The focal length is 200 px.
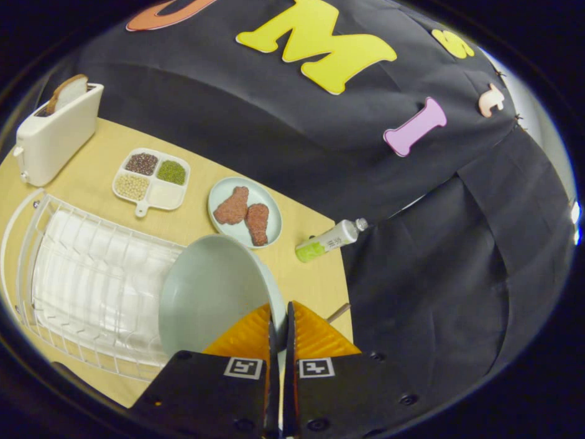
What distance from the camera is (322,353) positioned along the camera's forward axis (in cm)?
7.1

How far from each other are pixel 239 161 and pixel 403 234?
82.5 centimetres

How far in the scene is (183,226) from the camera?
367 millimetres

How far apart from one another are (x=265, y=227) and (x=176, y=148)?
1.196ft

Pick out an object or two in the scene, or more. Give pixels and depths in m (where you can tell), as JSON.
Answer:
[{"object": "white wire dish rack", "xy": [85, 288]}, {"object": "white toaster", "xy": [57, 133]}, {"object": "wooden table", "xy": [178, 223], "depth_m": 0.363}, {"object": "pale grey-green plate", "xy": [206, 291], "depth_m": 0.187}, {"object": "green-white tube", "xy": [331, 240], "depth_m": 0.466}]

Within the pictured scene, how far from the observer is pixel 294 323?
105 millimetres

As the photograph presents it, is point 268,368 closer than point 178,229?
Yes

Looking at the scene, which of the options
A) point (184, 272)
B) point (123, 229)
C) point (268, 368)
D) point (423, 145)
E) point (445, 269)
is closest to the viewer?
point (268, 368)

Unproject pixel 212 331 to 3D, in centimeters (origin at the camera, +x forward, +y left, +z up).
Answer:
(16.3, 8.1, -13.1)

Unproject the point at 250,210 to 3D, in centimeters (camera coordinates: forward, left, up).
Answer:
(50.0, 10.5, 2.6)

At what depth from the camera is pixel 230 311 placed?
0.552 ft

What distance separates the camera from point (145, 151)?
1.210 ft

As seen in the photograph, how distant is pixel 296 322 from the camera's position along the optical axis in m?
0.106

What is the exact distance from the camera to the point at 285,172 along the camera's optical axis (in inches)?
26.95

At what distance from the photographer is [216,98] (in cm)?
40.3

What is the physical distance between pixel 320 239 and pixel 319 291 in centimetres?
19.3

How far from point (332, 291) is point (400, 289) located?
1.559 ft

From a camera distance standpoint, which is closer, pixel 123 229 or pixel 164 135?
pixel 123 229
